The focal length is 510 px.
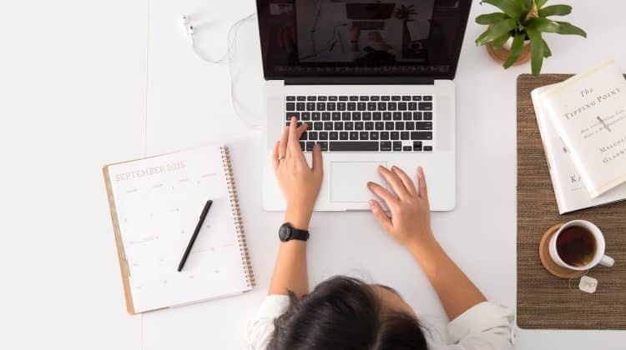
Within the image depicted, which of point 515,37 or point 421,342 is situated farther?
point 515,37

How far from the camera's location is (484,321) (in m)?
0.82

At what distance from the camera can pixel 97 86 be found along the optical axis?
3.16 ft

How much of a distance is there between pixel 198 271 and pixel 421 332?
15.4 inches

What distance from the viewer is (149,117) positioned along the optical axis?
92 centimetres

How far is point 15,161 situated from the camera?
0.98 metres

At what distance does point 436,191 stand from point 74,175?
0.66 meters

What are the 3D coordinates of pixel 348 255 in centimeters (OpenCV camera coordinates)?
(6, 14, 88)

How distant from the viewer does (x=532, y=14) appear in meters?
0.80

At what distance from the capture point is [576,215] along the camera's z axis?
868mm

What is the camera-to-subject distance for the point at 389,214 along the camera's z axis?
885 millimetres

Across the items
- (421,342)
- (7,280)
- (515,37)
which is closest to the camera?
(421,342)

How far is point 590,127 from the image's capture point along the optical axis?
85 centimetres

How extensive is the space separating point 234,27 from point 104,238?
46cm

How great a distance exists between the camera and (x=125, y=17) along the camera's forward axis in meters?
0.98

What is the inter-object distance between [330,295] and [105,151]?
1.70 ft

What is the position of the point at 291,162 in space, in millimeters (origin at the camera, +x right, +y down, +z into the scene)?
(-36, -21, 877)

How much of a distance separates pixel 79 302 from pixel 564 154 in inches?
35.3

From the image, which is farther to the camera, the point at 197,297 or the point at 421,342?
the point at 197,297

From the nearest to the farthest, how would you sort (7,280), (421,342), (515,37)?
(421,342)
(515,37)
(7,280)

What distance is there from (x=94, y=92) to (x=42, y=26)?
182mm

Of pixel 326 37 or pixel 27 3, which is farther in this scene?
pixel 27 3

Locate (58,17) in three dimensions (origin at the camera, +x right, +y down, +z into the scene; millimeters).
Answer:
(-492, -305, 997)
